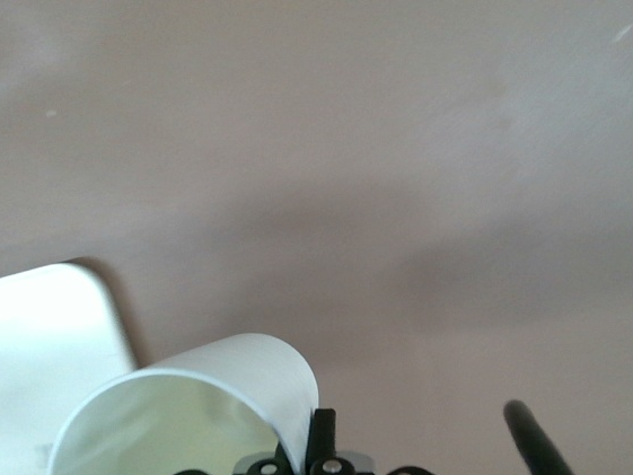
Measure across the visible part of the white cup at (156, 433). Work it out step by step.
Physical size: about 7.3 cm
Edge pixels: (57, 438), (308, 426)
Size in pixels = sqrt((308 - 57)^2 + (438 - 426)^2) = 251 px
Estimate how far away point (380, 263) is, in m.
0.31
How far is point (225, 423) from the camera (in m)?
0.20
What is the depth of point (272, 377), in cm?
14.5
